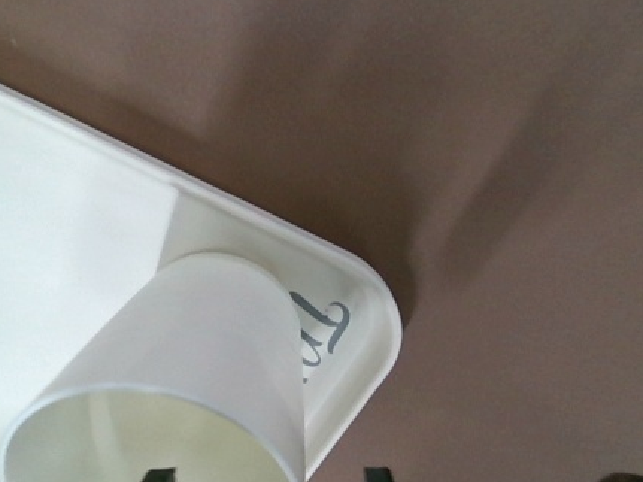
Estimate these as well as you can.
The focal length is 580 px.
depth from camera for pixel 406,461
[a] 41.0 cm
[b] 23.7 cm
[b]

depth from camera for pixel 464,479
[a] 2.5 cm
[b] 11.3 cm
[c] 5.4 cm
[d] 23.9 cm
[d]

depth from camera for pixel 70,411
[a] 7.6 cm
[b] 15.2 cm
[b]

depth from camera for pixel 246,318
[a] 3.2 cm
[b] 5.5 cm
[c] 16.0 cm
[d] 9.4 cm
[c]

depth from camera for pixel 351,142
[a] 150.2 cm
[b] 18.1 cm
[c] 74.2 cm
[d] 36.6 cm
[b]

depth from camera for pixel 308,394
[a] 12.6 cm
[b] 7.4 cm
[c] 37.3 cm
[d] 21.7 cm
[d]

